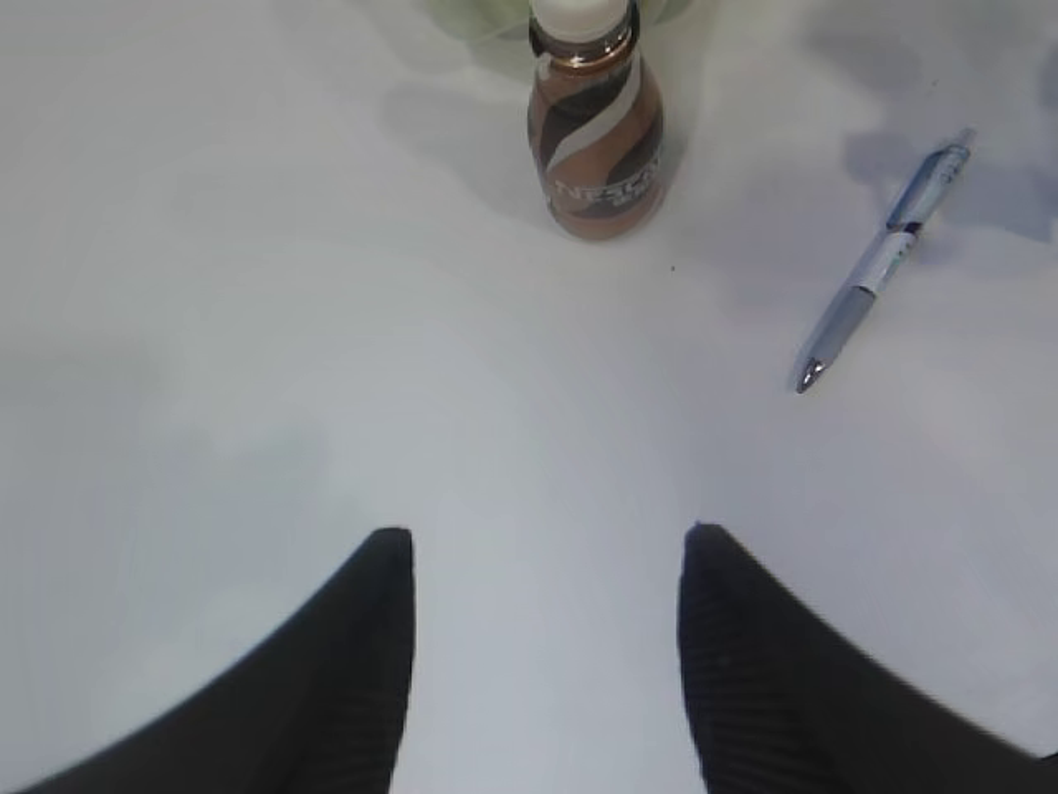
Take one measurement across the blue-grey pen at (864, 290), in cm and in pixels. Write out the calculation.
Physical span ≈ 15.0 cm
Edges: (802, 393), (964, 129)
Span in pixels = sqrt((964 - 802)^2 + (393 - 129)^2) = 310 px
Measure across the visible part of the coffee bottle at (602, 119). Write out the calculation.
Physical span ≈ 5.3 cm
Edges: (529, 119), (662, 119)
Span in pixels = 662 - 529 = 133 px
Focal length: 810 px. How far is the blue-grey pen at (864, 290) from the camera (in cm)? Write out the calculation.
Distance = focal length * physical span / span in pixels = 810 * 15.0 / 310 = 39.2 cm
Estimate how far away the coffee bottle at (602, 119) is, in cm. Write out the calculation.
Distance = focal length * physical span / span in pixels = 810 * 5.3 / 133 = 32.3 cm
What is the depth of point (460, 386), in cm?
39.7
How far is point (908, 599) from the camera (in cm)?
35.0
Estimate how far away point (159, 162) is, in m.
0.448
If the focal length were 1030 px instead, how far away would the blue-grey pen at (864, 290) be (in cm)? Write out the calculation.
Distance = focal length * physical span / span in pixels = 1030 * 15.0 / 310 = 49.8 cm
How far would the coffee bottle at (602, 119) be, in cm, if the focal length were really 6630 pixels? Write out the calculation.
Distance = focal length * physical span / span in pixels = 6630 * 5.3 / 133 = 264.2 cm
